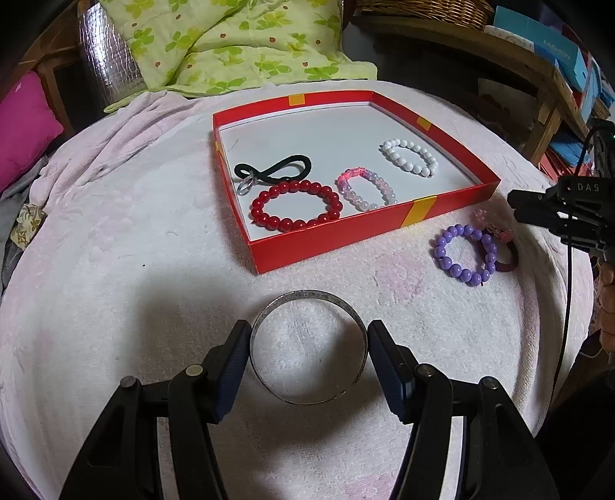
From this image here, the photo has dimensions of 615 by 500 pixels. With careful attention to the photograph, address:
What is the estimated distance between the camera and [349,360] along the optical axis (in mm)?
124

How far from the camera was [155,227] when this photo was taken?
190 millimetres

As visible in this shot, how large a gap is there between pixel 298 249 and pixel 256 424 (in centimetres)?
10.7

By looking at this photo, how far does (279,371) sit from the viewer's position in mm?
123

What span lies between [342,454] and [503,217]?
10.44 inches

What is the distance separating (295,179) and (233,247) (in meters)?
0.08

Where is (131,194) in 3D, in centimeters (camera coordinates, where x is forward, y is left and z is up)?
(22.2, 21.6, 8.6)

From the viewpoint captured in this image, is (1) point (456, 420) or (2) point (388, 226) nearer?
(1) point (456, 420)

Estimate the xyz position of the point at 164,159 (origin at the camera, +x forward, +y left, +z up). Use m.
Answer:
(0.264, 0.201, 0.148)

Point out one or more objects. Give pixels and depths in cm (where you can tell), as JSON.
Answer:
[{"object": "red bead bracelet", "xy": [296, 208]}, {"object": "green quilt", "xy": [231, 46]}, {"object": "white bracelet", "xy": [409, 156]}, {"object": "dark red hair tie", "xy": [508, 266]}, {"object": "red tray", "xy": [346, 235], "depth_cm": 15.3}, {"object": "purple bracelet", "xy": [440, 250]}]

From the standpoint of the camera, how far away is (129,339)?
0.425ft

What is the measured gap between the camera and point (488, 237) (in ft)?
0.50

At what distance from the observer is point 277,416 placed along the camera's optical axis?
0.11 m

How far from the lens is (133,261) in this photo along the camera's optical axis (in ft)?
0.55

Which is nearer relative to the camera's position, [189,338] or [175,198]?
[189,338]

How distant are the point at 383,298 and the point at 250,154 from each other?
201 millimetres

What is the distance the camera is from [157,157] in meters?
0.28

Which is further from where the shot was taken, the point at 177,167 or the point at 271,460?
the point at 177,167
